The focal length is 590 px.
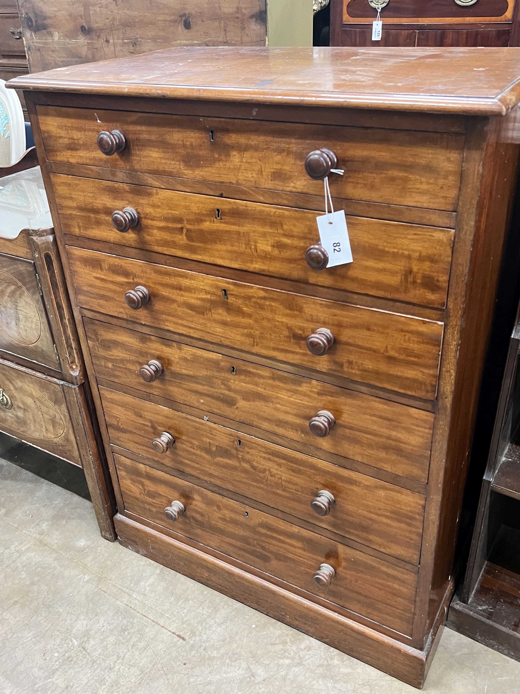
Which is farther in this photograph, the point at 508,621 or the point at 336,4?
the point at 336,4

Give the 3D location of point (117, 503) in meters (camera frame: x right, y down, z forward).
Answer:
(-0.42, 0.46, 1.72)

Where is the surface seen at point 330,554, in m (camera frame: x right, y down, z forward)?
(0.16, 0.47, 1.33)

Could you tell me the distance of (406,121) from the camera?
2.78 ft

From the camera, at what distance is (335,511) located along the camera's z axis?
126cm

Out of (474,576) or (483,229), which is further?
(474,576)

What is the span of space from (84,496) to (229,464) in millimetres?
764

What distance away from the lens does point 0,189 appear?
1.85 metres

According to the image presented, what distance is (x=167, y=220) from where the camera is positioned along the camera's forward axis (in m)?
1.18

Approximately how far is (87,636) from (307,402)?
88 centimetres

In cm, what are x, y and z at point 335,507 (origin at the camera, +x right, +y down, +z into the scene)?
(16, 35, 126)

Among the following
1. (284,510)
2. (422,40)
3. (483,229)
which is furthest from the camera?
(422,40)

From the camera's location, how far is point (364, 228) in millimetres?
954

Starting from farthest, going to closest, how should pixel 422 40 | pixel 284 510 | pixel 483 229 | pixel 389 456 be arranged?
pixel 422 40 > pixel 284 510 > pixel 389 456 > pixel 483 229

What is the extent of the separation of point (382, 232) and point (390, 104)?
0.64ft

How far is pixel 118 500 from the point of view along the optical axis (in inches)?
67.5

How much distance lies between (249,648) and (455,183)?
1190 mm

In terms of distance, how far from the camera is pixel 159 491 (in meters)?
1.60

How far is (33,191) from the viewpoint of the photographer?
5.92ft

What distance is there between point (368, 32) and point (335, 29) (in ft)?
0.35

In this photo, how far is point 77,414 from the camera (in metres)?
1.60

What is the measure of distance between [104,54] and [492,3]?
1.18 metres

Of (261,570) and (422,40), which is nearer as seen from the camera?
(261,570)
